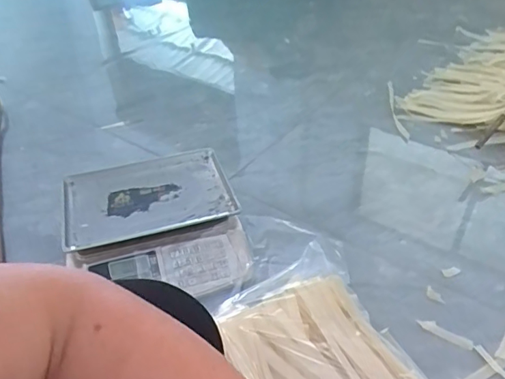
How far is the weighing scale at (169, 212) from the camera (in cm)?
99.0
